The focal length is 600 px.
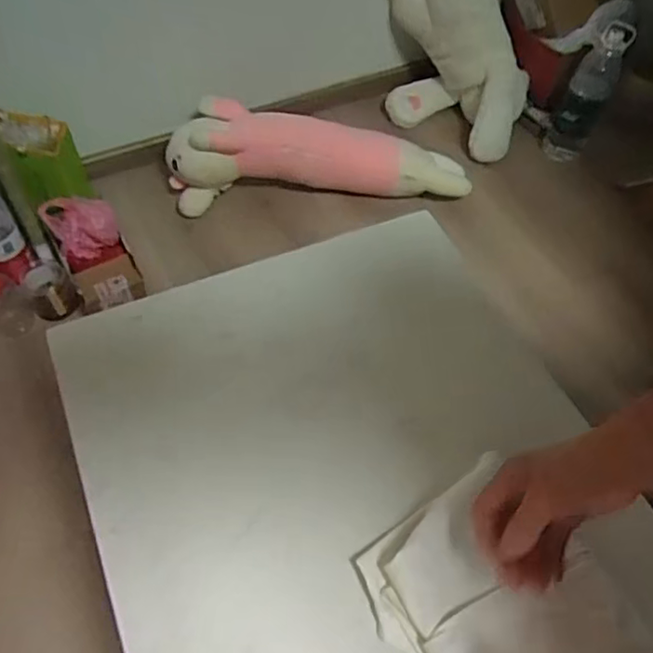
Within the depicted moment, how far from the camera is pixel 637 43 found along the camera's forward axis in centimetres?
138.5

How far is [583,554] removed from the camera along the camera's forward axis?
0.512 metres

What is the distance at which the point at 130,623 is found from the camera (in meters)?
0.500

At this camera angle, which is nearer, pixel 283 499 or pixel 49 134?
pixel 283 499

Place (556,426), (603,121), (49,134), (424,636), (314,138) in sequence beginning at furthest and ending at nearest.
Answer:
(603,121) > (314,138) > (49,134) > (556,426) > (424,636)

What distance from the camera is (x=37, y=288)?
1.121 metres

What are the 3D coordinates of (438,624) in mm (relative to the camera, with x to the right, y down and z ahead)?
(92, 246, 491)

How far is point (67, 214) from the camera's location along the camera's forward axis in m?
1.117

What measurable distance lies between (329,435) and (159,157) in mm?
1052

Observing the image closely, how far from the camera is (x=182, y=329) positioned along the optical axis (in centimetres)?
66.2

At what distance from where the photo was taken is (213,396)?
2.070 ft

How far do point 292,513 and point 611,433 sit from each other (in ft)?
0.966

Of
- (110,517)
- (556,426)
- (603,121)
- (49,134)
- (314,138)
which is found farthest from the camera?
(603,121)

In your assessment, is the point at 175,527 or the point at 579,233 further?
the point at 579,233

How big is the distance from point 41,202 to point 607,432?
1038mm

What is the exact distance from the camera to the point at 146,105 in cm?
132.1

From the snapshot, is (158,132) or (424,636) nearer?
(424,636)

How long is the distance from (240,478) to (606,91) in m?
1.368

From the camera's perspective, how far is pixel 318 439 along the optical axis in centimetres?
61.7

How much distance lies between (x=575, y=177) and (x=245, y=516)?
1.375 m

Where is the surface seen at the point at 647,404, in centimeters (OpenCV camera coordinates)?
(23.1, 5.6, 42.8)

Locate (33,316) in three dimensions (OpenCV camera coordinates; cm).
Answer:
(-55.2, -1.8, 112.4)

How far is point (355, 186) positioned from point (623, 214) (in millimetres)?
613
